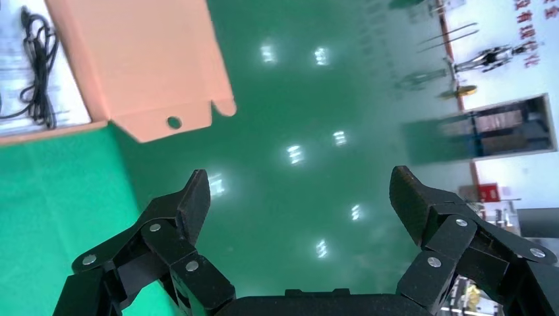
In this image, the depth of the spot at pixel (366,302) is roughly 68 mm.
